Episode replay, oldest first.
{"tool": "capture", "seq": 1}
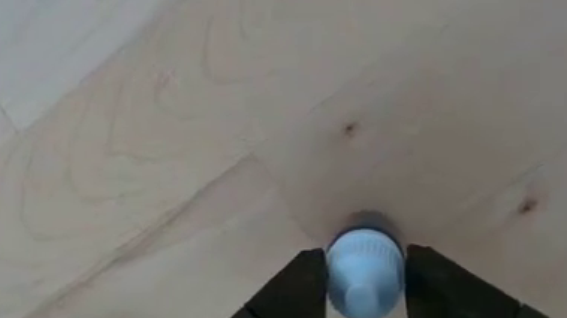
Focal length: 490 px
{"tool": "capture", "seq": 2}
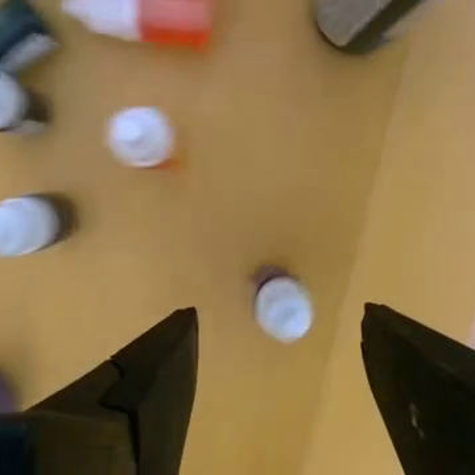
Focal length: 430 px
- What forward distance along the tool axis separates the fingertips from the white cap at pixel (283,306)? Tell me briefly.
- About 2.6 centimeters.
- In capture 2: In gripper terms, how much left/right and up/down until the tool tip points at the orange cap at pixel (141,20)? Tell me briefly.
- You'd go 4.1 centimeters to the left and 7.6 centimeters up.
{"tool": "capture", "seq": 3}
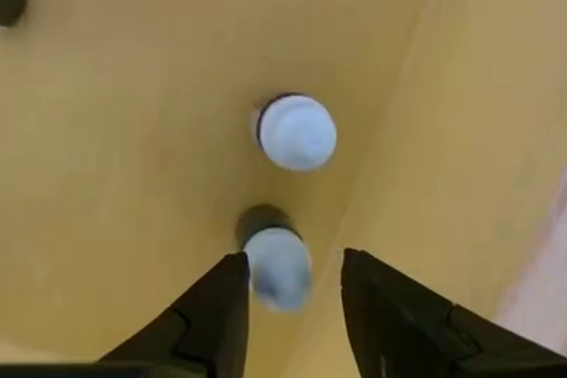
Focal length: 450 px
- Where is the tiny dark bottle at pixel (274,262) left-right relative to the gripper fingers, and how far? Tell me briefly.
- My estimate is 0.4 centimeters to the left.
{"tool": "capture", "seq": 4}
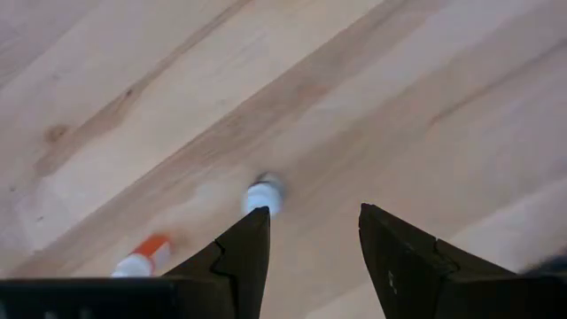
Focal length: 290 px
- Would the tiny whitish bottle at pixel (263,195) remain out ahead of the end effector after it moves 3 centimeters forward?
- yep
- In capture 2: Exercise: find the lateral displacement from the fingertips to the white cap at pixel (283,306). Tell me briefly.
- Just about 0.4 centimeters to the right.
